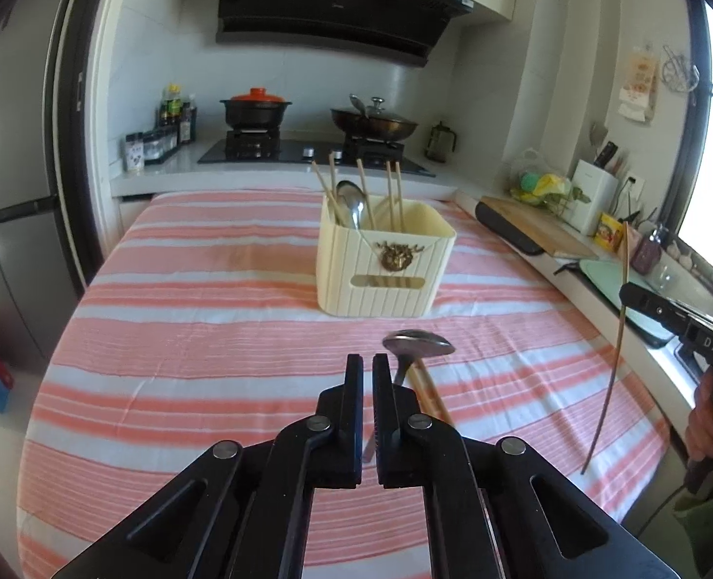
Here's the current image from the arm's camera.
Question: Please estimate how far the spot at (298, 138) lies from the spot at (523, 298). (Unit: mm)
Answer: 1087

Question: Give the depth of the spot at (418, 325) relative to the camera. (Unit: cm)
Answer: 39.9

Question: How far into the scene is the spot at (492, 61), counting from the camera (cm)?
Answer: 86.6

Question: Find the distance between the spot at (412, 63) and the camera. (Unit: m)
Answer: 1.015

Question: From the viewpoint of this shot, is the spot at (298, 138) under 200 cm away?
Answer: Yes.

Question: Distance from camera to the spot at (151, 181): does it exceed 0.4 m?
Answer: Yes.

